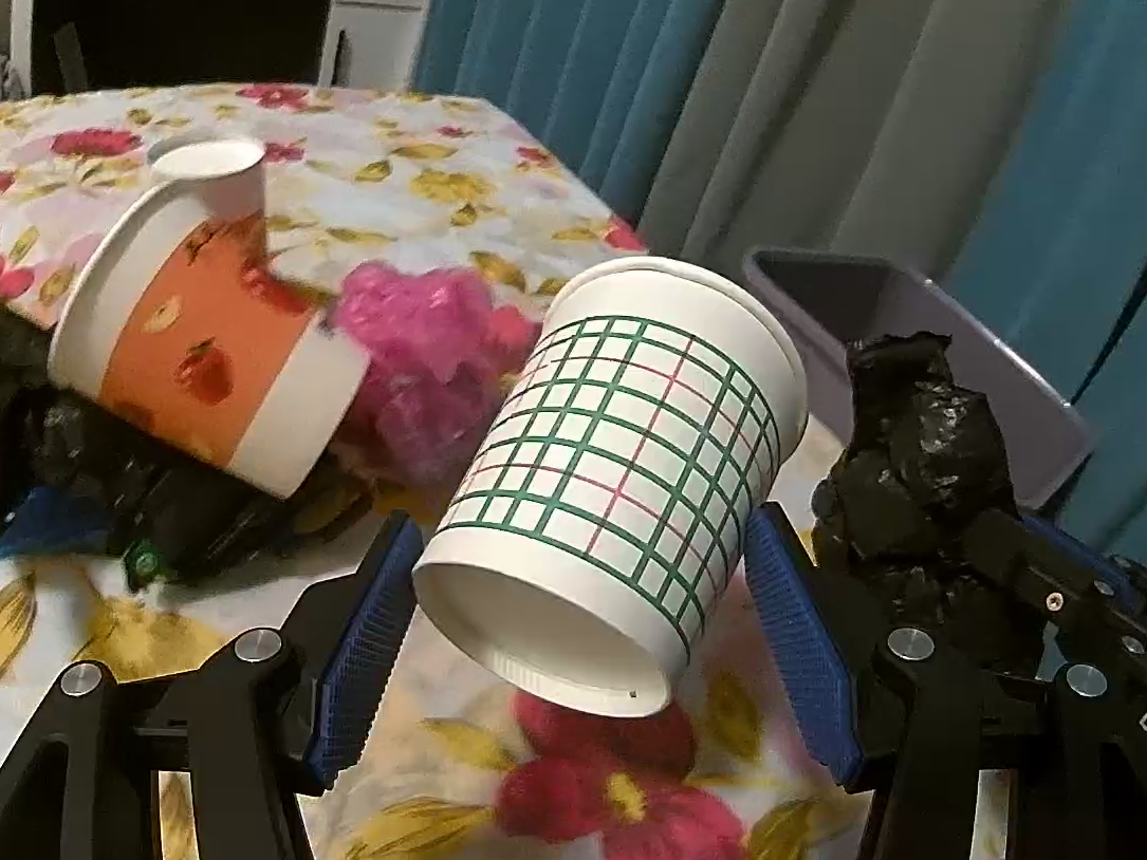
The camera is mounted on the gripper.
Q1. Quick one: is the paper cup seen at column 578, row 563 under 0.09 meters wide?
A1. Yes.

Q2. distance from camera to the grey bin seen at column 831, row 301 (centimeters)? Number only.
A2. 47.7

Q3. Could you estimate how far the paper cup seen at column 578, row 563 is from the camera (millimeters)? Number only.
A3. 91

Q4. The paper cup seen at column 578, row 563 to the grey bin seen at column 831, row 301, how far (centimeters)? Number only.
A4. 43.8

